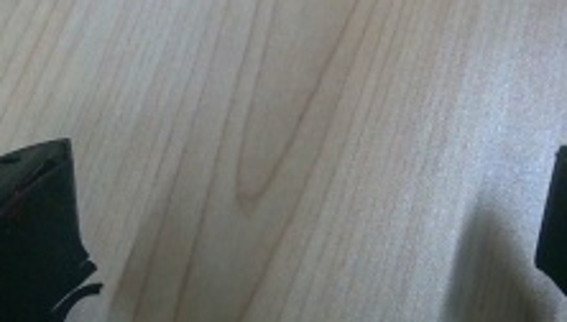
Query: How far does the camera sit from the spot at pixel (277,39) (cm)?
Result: 12.5 cm
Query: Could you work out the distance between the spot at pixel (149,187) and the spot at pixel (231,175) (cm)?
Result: 1.7 cm
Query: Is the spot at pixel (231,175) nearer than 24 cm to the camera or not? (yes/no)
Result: yes
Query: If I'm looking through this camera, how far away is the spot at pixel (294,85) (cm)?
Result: 12.1 cm
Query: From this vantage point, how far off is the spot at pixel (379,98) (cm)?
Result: 12.0 cm
